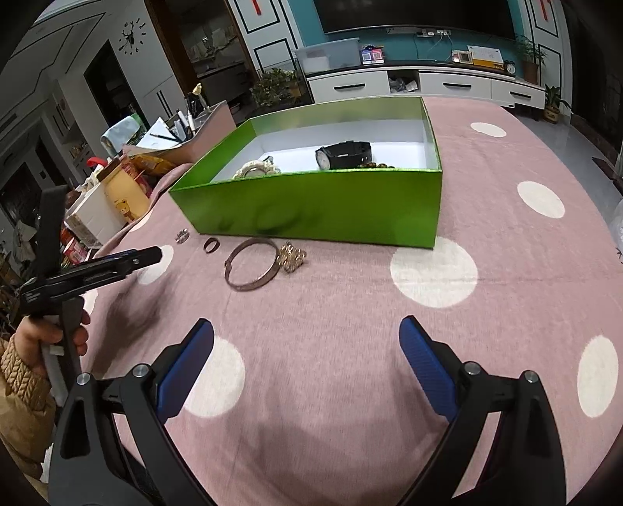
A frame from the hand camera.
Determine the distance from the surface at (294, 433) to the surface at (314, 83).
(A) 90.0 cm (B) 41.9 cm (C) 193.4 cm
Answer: (C)
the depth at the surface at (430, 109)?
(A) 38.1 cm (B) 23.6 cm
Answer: (A)
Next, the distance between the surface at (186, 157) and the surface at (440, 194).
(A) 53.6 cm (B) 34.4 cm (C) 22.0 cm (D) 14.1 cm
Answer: (A)
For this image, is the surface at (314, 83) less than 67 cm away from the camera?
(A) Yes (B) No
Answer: (B)
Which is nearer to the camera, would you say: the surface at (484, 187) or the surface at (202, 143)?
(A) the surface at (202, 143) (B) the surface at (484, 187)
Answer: (B)
